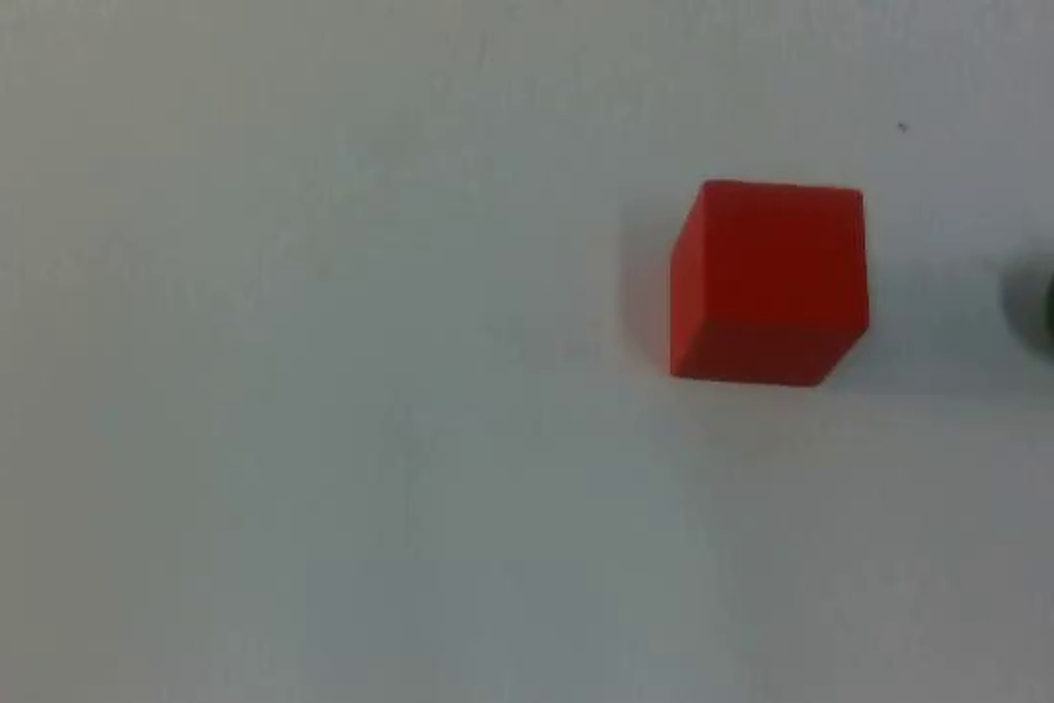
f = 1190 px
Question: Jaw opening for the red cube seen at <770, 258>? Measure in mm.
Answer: about 64 millimetres

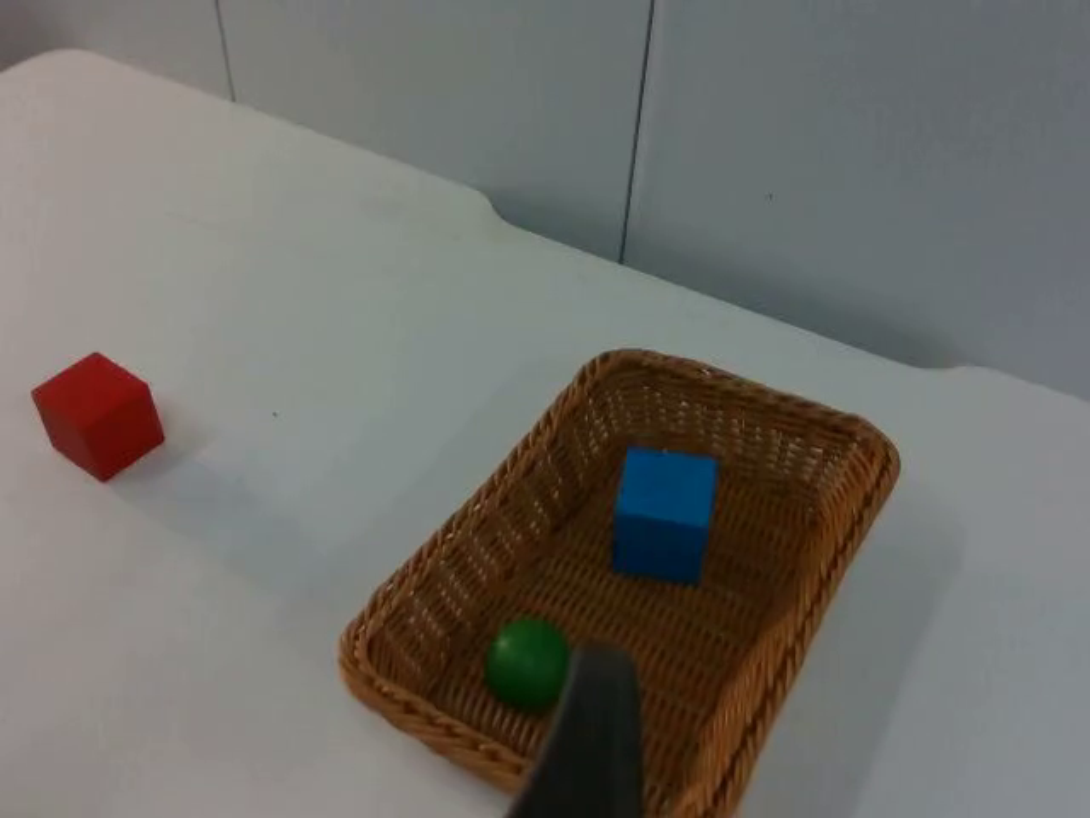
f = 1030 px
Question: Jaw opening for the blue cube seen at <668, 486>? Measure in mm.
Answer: about 49 millimetres

